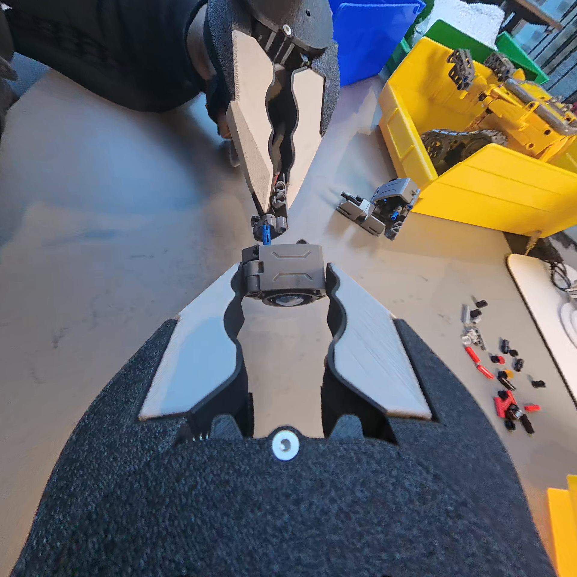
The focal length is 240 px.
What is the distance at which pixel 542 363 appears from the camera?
26.7 centimetres

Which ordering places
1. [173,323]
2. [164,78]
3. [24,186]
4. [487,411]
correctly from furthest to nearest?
[164,78]
[487,411]
[24,186]
[173,323]

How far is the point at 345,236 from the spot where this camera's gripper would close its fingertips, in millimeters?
128

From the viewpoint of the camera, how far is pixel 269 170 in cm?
14.8

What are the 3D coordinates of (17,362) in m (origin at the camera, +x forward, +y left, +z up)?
(0.134, 0.150, -0.041)

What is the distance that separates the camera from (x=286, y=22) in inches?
5.90

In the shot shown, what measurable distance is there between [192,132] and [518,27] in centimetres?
653.3

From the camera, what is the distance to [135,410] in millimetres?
62

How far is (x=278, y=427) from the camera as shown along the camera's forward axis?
15.9 cm

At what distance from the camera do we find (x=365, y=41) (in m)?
0.347

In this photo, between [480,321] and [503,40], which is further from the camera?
[503,40]

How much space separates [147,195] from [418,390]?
0.234m

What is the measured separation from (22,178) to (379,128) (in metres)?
0.438

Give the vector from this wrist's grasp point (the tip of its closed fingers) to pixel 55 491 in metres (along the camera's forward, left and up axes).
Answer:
(-0.104, 0.047, -0.055)

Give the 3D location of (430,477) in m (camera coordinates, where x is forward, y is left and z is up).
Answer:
(0.047, -0.028, -0.037)

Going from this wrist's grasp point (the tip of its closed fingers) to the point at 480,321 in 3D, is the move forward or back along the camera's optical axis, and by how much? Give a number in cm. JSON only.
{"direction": "forward", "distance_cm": 11.3}

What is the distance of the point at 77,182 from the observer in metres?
0.190

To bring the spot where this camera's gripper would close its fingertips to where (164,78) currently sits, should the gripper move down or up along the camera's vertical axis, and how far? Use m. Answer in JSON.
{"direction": "up", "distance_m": 0.202}

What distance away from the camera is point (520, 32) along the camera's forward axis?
3838 mm

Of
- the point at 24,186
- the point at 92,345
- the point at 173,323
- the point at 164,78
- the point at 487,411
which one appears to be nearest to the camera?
the point at 173,323

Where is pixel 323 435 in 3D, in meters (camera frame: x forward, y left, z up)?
(0.167, -0.024, -0.102)

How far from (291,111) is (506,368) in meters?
0.310

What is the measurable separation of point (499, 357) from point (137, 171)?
39.0cm

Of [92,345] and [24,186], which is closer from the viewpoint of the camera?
[92,345]

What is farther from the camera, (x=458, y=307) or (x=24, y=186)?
(x=458, y=307)

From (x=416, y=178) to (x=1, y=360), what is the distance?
380mm

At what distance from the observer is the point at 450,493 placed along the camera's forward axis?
0.147ft
